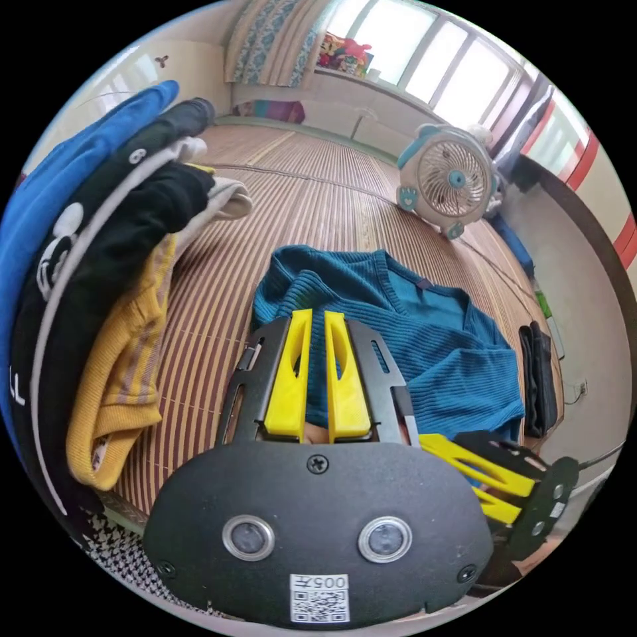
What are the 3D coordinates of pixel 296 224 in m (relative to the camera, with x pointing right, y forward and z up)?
(-0.041, 0.290, 0.166)

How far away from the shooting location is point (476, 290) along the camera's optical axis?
389 millimetres

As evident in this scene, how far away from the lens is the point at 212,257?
22.4cm

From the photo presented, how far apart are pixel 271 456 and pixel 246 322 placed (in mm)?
170

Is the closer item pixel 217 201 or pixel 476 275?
pixel 217 201

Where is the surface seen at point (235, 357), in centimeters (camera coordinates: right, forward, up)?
(-8.7, 18.0, -3.5)

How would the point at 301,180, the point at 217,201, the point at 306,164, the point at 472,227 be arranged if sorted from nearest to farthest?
the point at 217,201 → the point at 301,180 → the point at 306,164 → the point at 472,227

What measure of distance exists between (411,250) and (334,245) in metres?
0.191

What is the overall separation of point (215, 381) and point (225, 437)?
12.9cm

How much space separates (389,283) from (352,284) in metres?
0.058

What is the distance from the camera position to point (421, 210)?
0.427 metres

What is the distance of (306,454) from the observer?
4.9cm

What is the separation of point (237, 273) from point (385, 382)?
0.218 meters

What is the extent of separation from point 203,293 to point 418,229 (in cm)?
50.7

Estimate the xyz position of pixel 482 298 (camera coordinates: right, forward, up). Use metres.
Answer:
(0.431, 0.383, 0.065)

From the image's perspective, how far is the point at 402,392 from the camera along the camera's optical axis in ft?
0.244

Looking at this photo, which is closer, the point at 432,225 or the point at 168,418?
the point at 168,418

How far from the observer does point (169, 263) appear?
0.433 ft

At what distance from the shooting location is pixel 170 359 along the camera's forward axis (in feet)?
0.522

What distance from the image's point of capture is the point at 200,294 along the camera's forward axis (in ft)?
0.650

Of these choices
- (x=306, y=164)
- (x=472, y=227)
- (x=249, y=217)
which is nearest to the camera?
(x=249, y=217)

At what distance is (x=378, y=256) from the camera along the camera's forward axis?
26.2 centimetres

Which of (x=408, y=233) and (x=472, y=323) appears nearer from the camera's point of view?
(x=472, y=323)
